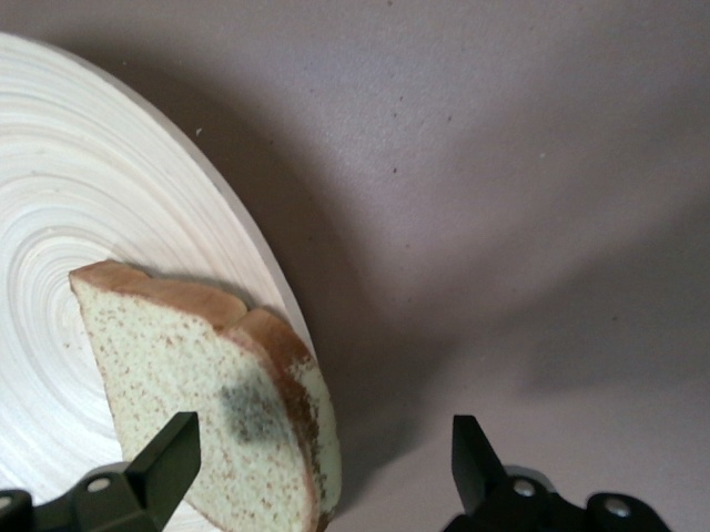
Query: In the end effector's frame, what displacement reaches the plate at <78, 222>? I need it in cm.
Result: left 12.3 centimetres / up 7.6 centimetres / forward 5.0 centimetres
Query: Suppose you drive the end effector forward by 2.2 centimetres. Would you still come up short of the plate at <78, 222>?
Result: yes
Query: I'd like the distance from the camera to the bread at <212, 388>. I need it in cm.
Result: 15.3 centimetres
